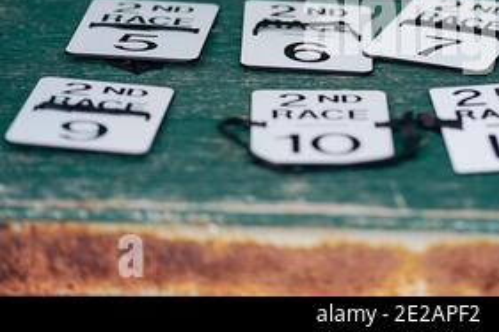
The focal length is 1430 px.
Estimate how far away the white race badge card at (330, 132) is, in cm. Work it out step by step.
Edges: (249, 133), (393, 133)
Actual size ≈ 16.8 cm
Size in the image = 393 - 249 = 144 px
Distance = focal length · actual size / size in the image = 1430 · 16.8 / 144 = 166.8 cm
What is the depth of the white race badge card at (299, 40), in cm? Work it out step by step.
Edges: (241, 33), (370, 40)
Actual size ≈ 17.5 cm
Size in the image = √((370 - 241)² + (40 - 33)²) = 129 px
Distance = focal length · actual size / size in the image = 1430 · 17.5 / 129 = 194.0 cm
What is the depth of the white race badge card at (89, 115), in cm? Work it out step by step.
Edges: (18, 110), (162, 123)
Actual size ≈ 17.0 cm
Size in the image = √((162 - 18)² + (123 - 110)²) = 145 px
Distance = focal length · actual size / size in the image = 1430 · 17.0 / 145 = 167.7 cm
